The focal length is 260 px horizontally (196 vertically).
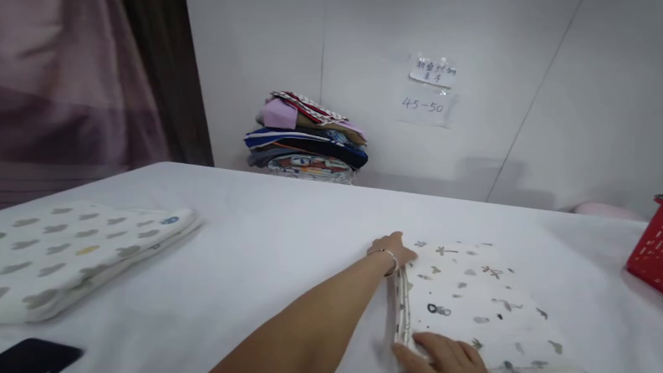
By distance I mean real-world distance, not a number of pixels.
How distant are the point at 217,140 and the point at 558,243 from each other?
1.476 m

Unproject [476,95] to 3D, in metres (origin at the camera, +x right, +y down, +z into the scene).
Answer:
(0.691, -0.579, 1.146)

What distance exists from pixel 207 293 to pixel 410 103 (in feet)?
3.947

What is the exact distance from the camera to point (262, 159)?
1.113 m

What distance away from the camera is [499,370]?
25.5 centimetres

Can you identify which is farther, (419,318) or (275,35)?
(275,35)

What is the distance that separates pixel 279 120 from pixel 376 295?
0.879 meters

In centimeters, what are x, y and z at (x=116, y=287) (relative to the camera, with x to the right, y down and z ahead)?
(-31.1, 20.3, 46.8)

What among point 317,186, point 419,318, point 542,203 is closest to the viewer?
point 419,318

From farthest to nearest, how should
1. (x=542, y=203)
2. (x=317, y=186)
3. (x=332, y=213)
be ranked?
(x=542, y=203) > (x=317, y=186) > (x=332, y=213)

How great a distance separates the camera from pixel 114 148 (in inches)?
56.93

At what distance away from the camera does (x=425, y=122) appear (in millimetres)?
1255

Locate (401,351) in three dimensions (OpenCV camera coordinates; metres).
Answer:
(0.079, 0.253, 0.278)

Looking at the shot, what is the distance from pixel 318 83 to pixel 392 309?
1191mm

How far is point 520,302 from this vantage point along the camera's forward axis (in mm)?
349

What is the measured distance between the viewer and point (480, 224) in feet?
1.969

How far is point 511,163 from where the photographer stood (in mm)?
1300

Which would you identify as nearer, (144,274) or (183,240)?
(144,274)

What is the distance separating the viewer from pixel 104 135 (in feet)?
4.602

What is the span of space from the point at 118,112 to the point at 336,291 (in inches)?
62.88

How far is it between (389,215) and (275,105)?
0.742 metres

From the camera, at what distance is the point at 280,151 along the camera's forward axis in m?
1.070

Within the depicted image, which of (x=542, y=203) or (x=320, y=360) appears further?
(x=542, y=203)
